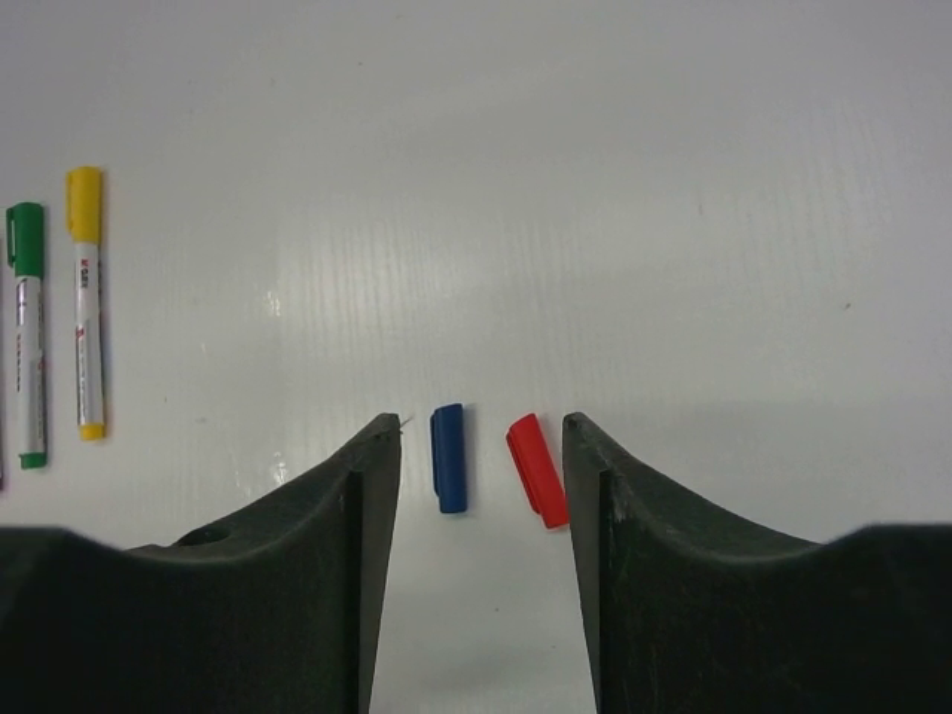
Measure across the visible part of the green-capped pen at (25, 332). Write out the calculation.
Physical span ~ 13.9 cm
Endpoints: (24, 203), (28, 467)
Apparent span = sqrt((28 - 24)**2 + (467 - 203)**2) = 264 px
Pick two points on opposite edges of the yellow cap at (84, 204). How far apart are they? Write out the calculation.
Physical span ~ 3.9 cm
Endpoints: (84, 167), (84, 241)
Apparent span = 241 - 167 = 74 px
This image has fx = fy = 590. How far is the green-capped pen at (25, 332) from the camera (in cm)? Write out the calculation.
Distance = focal length * physical span / apparent span = 590 * 13.9 / 264 = 31.1 cm
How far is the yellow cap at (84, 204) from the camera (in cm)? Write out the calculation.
Distance = focal length * physical span / apparent span = 590 * 3.9 / 74 = 31.1 cm
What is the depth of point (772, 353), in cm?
20.3
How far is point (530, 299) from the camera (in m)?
0.230
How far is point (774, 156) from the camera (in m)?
0.210
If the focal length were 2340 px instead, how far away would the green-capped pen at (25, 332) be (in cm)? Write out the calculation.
Distance = focal length * physical span / apparent span = 2340 * 13.9 / 264 = 123.2 cm
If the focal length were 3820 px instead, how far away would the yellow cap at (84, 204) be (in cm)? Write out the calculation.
Distance = focal length * physical span / apparent span = 3820 * 3.9 / 74 = 201.3 cm
